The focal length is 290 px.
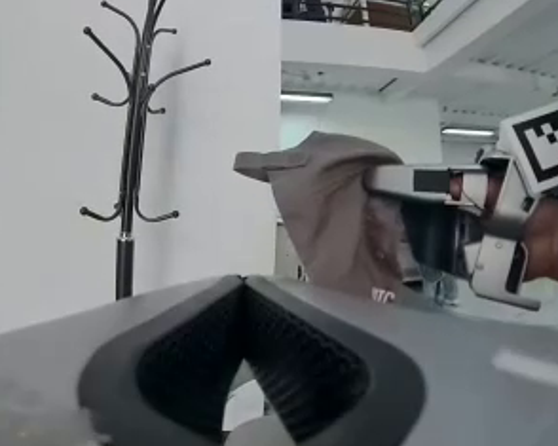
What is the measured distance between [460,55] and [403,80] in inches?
33.19

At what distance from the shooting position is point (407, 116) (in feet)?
12.873

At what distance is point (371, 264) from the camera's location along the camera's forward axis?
11.26 inches

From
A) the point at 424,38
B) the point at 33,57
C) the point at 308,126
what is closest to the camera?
the point at 33,57

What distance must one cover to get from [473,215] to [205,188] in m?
0.913

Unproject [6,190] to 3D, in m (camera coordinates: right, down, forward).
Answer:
(-1.150, -0.048, 0.909)

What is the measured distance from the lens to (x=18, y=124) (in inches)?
34.51

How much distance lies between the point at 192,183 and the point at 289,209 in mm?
829

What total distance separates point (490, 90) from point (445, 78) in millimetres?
1106

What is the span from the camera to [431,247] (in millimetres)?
282

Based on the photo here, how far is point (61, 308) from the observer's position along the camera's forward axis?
1006 mm

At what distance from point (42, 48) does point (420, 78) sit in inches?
139.13

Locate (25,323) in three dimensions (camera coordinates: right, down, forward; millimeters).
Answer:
(-1039, 525, 991)

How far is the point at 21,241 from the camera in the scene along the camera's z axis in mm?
948

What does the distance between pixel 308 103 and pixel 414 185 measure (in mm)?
3744

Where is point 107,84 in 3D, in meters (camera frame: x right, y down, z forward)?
(-0.694, -0.527, 0.919)

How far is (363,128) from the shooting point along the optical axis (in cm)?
383.3

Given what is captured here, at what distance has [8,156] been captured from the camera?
0.890 meters

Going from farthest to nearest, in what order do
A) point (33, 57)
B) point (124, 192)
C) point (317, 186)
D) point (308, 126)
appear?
point (308, 126)
point (33, 57)
point (124, 192)
point (317, 186)

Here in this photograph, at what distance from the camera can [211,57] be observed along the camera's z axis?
3.185ft

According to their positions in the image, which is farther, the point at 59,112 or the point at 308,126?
the point at 308,126

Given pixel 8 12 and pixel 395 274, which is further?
pixel 8 12

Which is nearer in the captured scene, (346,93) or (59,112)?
(59,112)
